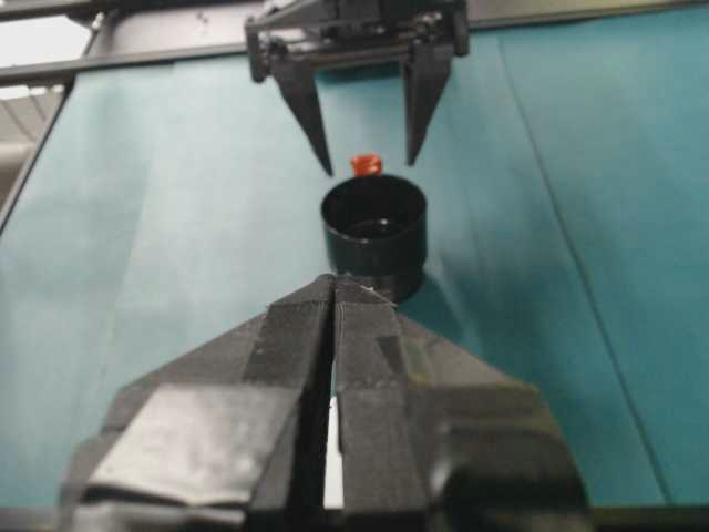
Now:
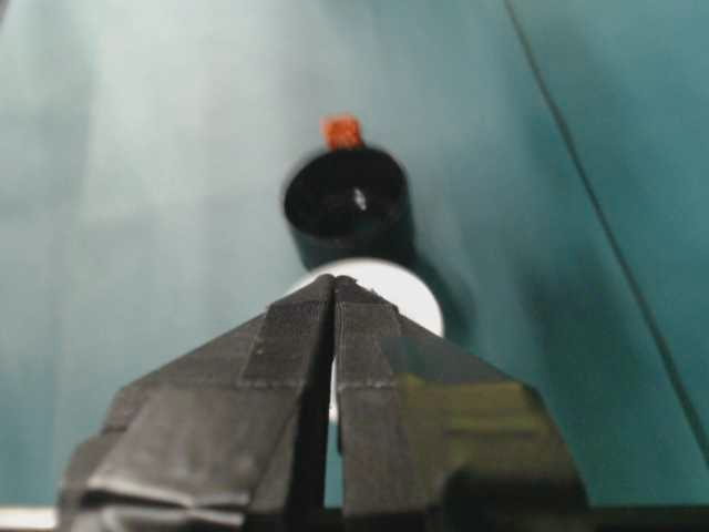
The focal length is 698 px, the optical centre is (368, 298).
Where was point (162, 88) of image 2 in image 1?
[213, 200]
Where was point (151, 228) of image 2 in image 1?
[185, 329]
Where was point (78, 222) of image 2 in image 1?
[115, 313]
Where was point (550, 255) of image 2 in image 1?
[566, 403]
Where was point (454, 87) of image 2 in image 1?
[487, 234]
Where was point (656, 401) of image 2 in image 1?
out of view
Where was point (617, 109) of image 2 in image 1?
[638, 273]
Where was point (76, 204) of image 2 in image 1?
[117, 297]
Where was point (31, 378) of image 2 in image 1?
[46, 458]
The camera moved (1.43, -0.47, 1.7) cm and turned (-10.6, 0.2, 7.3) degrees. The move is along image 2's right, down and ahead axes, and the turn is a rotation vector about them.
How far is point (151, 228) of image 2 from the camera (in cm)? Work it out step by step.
Same point in image 1: (185, 329)
Lens distortion: small
Without the rotation = (185, 329) rotated by (10.6, -0.2, -7.3) degrees = (179, 223)
Shift in x = 179 - 151 = 28 px
Pixels from centre = 179 - 368 = -189 px
Depth = (focal length * move right - pixels from centre * move ahead) / shift = (698 * 1.43 - (-189) * 1.7) / 28 = (998.14 - (-321.3)) / 28 = 1319.44 / 28 = 47.1 cm
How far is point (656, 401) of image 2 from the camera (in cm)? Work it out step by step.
Same point in image 1: out of view, so can't triangulate
Depth by eye ~ 34.4 cm
